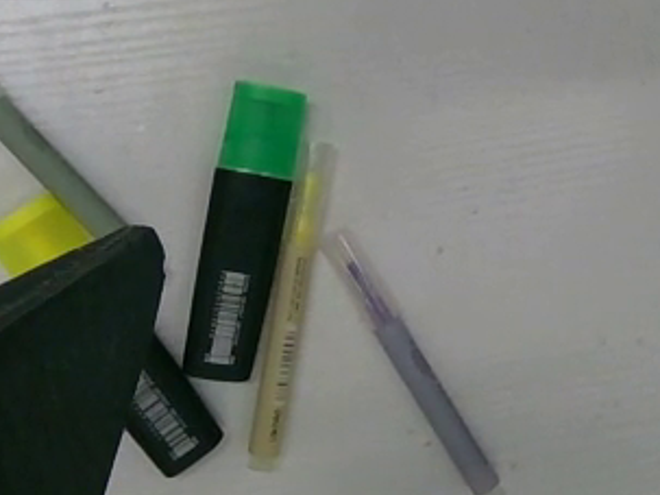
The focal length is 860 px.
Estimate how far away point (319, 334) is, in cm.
31.4
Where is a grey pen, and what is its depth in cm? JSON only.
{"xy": [7, 127], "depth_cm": 28.5}
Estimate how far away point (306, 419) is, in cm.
31.1
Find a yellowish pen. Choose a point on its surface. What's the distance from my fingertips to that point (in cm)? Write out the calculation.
Where the fingertips would meet: at (413, 248), depth ~ 14.9 cm
Yellowish pen: at (286, 323), depth ~ 30.2 cm
Forward = object depth - fingertip depth = 30.2 - 14.9 = 15.3 cm
Right of the fingertips ~ -5.1 cm
Down from the fingertips ~ 4.4 cm
Straight-line distance = sqrt(forward**2 + right**2 + down**2) = sqrt(15.3**2 + (-5.1)**2 + 4.4**2) = 16.7 cm
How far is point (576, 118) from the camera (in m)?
0.34
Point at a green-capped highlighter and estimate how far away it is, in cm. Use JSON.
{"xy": [253, 230], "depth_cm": 29.7}
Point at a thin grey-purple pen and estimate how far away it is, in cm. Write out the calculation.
Pixel: (410, 367)
Opposite edges: (330, 231), (489, 491)
Size in the image = sqrt((489 - 330)**2 + (491 - 231)**2) = 305 px
Real size ~ 11.6 cm
Depth = focal length * real size / size in the image = 860 * 11.6 / 305 = 32.7 cm
